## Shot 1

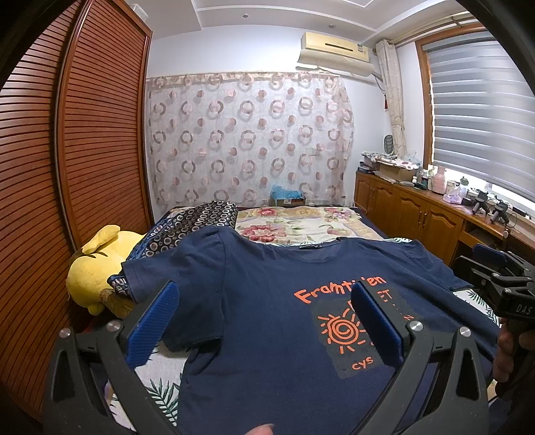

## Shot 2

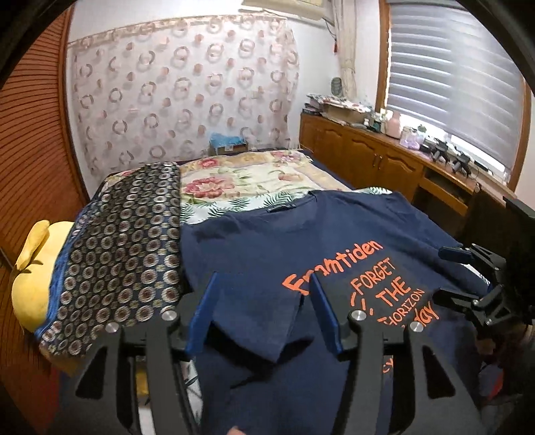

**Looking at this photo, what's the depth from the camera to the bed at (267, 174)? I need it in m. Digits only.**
1.19

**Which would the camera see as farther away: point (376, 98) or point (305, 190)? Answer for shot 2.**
point (376, 98)

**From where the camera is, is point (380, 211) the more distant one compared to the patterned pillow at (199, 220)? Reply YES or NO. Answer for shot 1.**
YES

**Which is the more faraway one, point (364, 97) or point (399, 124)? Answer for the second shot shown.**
point (364, 97)

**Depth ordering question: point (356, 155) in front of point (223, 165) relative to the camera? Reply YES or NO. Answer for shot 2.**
NO

